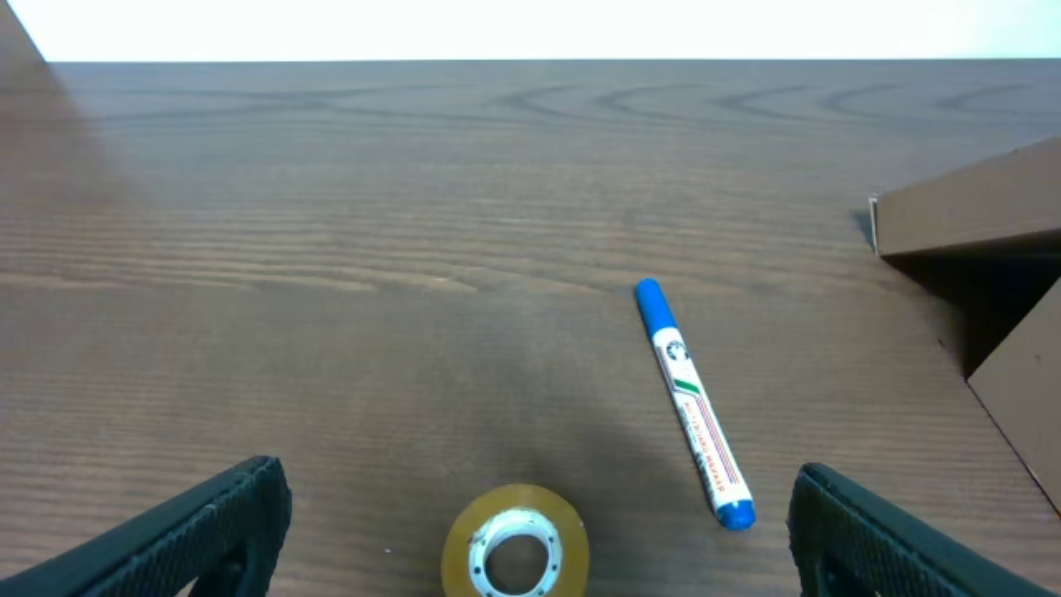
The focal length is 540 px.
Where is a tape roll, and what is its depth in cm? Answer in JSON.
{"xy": [514, 511], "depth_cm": 21.6}
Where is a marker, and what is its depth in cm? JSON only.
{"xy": [717, 463], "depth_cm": 23.1}
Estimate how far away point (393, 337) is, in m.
0.302
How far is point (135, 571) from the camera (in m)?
0.062
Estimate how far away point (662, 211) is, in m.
0.378
